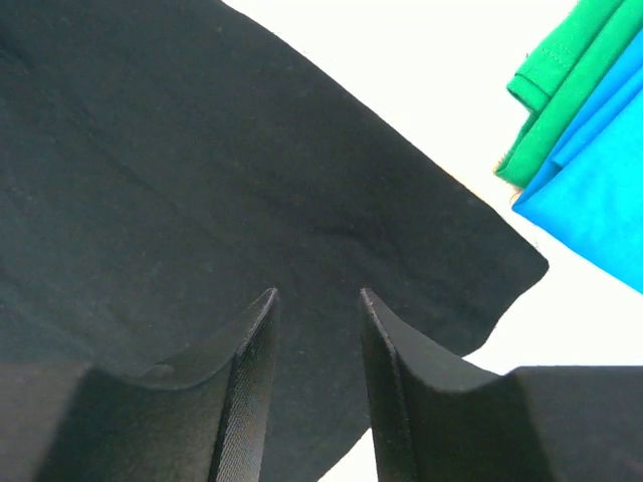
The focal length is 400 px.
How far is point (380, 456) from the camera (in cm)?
9.4
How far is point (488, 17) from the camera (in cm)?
20.1
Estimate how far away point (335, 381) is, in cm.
27.6
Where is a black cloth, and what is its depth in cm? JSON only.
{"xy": [191, 171], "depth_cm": 24.2}
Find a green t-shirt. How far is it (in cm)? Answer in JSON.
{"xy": [559, 75], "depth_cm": 19.6}
